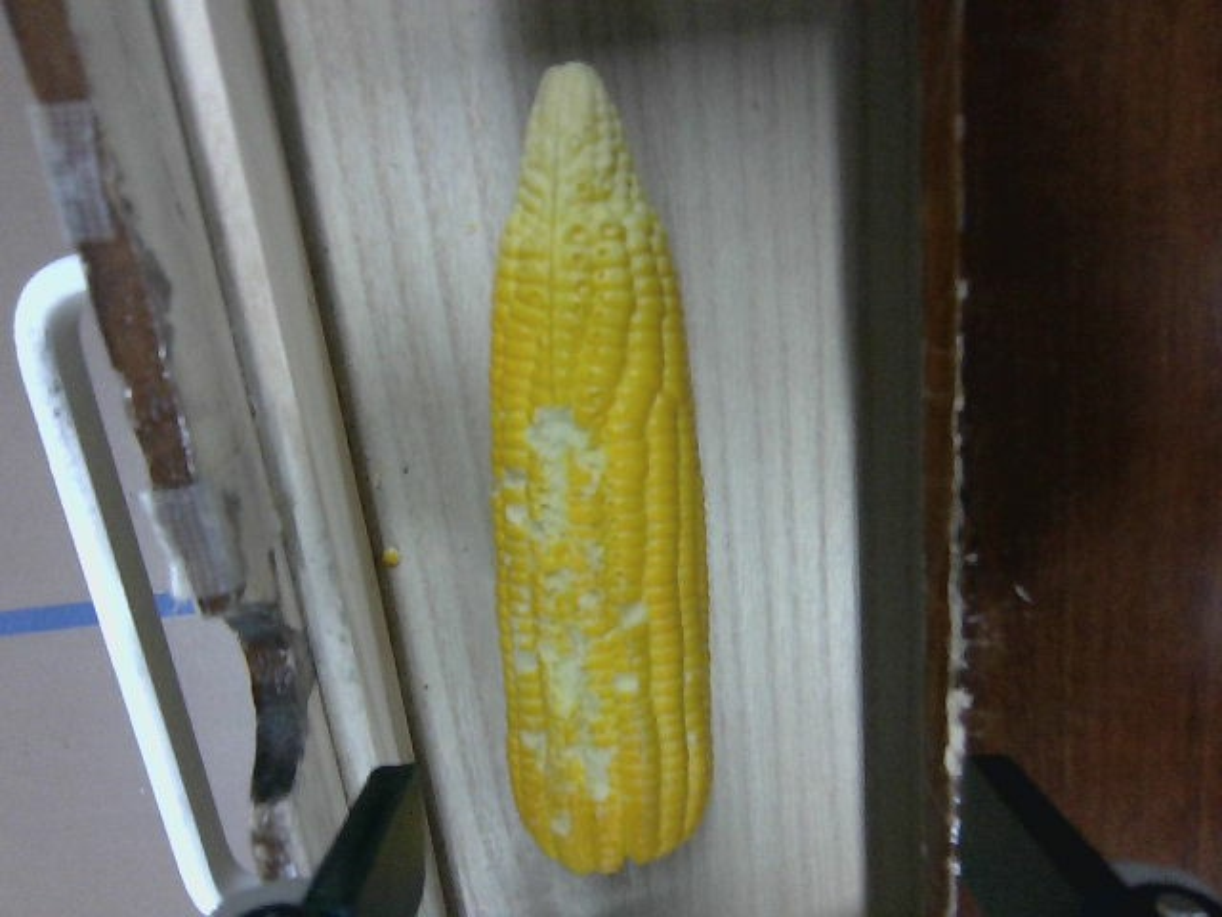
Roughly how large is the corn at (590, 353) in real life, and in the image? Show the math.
Real span ≈ 18.1 cm
Edge pixels: (576, 63), (616, 870)
Span in the image = √((616 − 576)² + (870 − 63)²) = 808 px
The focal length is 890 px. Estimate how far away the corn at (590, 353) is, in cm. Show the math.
Distance = focal length × real span / span in the image = 890 × 18.1 / 808 = 19.9 cm
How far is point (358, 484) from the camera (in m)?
0.22
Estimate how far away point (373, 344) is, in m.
0.21
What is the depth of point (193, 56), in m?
0.16
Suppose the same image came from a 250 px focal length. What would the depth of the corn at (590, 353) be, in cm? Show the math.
Distance = focal length × real span / span in the image = 250 × 18.1 / 808 = 5.6 cm
